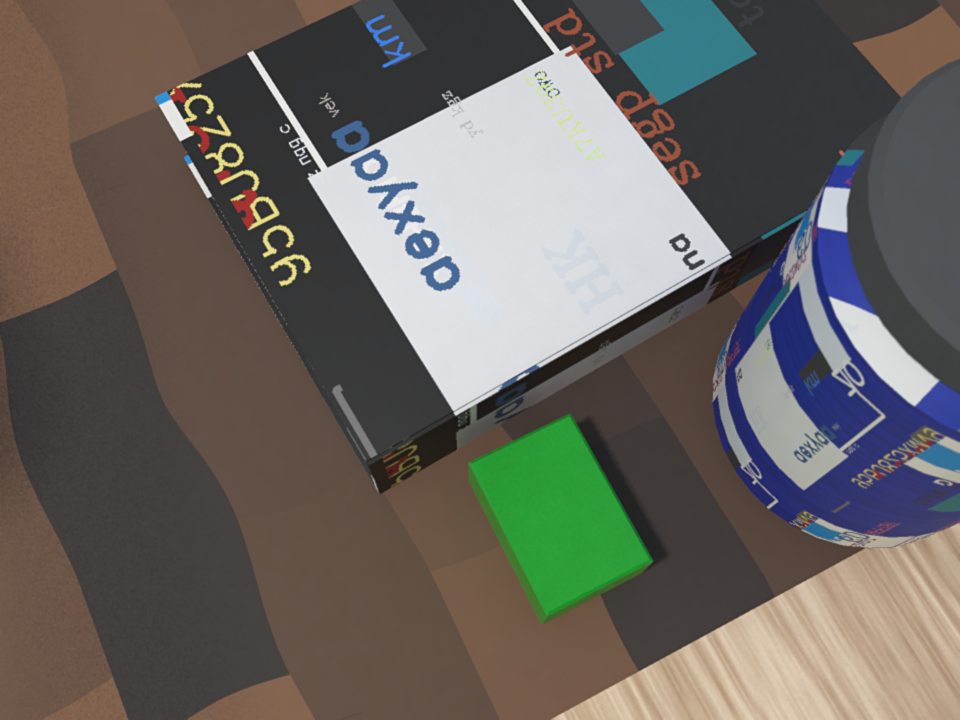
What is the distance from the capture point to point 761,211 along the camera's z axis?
27.2cm

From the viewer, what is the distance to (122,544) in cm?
27.0

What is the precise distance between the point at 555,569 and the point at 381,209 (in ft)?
0.347

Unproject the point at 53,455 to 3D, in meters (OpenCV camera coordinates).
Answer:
(-0.119, 0.027, 0.279)

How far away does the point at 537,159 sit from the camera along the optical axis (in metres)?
0.277

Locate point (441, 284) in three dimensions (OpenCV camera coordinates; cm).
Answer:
(-1.0, -2.0, 26.3)

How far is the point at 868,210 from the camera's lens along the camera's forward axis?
0.178 meters

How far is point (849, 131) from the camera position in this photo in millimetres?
281

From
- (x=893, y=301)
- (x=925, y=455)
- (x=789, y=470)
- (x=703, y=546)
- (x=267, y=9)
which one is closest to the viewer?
(x=893, y=301)

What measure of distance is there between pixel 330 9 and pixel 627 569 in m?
0.209

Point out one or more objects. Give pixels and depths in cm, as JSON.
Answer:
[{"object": "book", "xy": [512, 188], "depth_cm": 27.4}]

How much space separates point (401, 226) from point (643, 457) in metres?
0.093

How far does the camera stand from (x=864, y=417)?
199 millimetres

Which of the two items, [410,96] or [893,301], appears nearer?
[893,301]

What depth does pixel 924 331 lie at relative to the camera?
0.172 meters

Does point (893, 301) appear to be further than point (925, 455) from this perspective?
No

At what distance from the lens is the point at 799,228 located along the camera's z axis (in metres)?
0.216

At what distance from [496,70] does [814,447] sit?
0.140 metres
